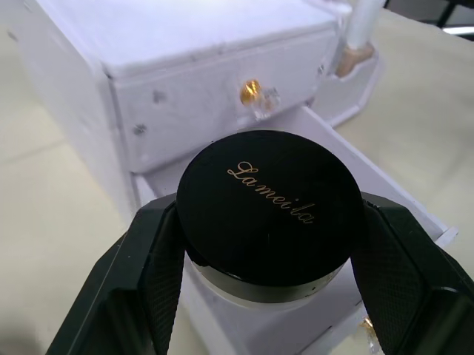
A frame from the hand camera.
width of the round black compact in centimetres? Probably around 4.8 cm.
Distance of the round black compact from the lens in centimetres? The depth is 7.8 cm.
